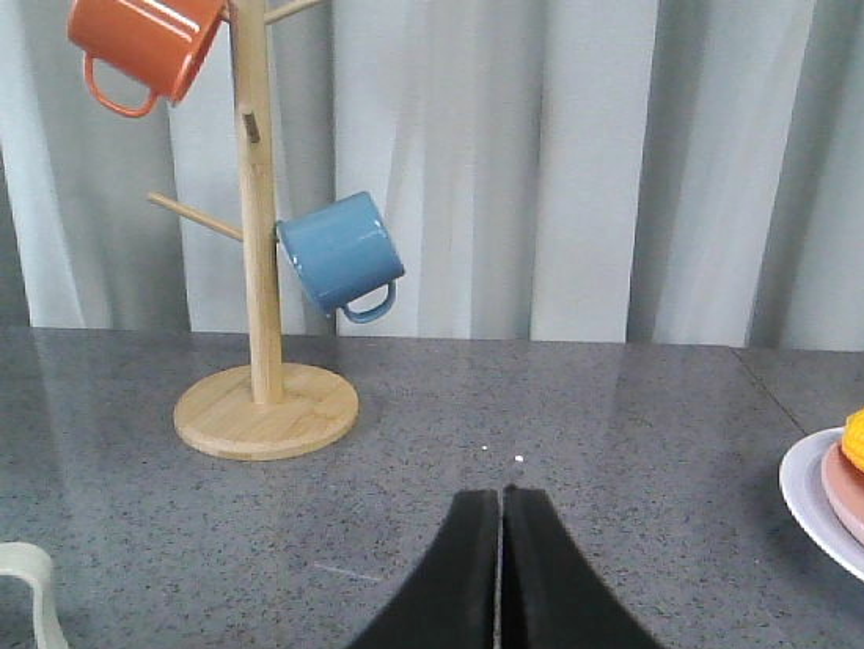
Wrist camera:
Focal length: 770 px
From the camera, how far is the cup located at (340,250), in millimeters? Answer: 516 millimeters
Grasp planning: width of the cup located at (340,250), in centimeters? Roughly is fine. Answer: 6 centimeters
